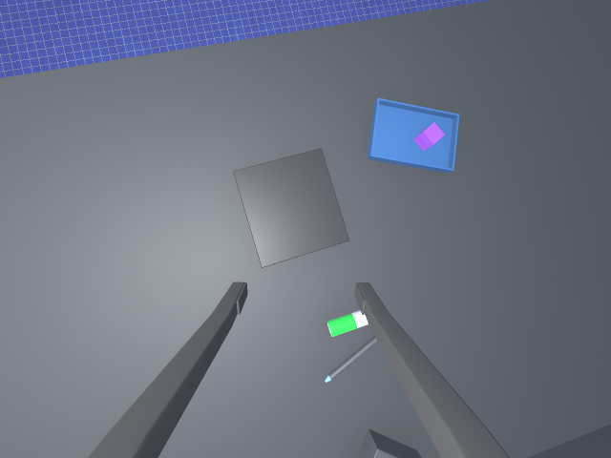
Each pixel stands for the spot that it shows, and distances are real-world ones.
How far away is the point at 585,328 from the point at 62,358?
2.212ft

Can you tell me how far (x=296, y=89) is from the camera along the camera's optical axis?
286 mm

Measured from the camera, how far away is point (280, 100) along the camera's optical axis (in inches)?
11.15

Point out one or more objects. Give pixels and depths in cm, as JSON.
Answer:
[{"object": "pen", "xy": [351, 359], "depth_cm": 26.9}, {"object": "battery", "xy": [347, 322], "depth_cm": 26.0}, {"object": "cube", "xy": [429, 136], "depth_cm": 27.4}, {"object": "tray", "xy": [404, 129], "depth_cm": 29.4}, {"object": "box", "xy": [290, 207], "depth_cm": 25.7}]

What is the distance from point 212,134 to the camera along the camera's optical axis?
273 millimetres

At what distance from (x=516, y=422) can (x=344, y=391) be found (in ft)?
0.794

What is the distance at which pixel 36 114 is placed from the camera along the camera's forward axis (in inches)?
10.08

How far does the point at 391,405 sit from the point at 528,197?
1.120 ft

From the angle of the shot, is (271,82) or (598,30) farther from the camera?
(598,30)

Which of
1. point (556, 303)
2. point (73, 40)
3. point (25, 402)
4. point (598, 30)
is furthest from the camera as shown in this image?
point (73, 40)

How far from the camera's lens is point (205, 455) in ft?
0.838

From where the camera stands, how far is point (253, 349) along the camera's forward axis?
0.872 ft

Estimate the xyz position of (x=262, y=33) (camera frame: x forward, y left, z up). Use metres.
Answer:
(0.950, 0.190, 0.852)

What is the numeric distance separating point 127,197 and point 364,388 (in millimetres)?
375

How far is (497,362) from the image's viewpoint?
0.293m

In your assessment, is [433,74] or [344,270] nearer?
[344,270]

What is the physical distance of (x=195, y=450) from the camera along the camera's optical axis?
255 mm

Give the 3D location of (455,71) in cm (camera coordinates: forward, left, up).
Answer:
(30.8, -21.3, 22.4)
